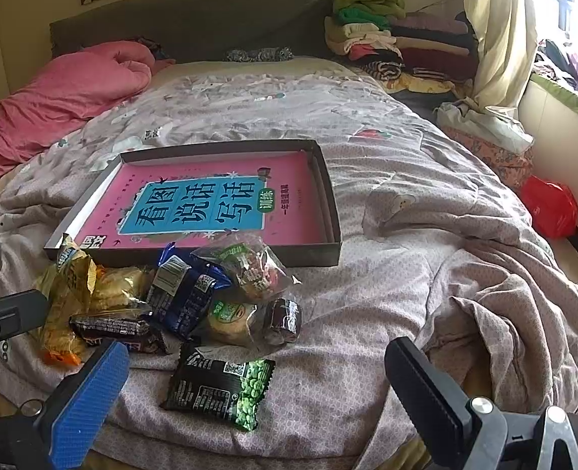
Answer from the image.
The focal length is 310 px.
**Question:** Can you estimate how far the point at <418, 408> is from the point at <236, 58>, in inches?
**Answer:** around 78.9 in

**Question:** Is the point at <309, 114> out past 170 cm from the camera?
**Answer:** nope

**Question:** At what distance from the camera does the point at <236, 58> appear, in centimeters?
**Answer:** around 168.4 cm

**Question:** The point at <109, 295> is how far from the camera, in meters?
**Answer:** around 0.208 m

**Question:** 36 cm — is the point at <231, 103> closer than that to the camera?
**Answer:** nope

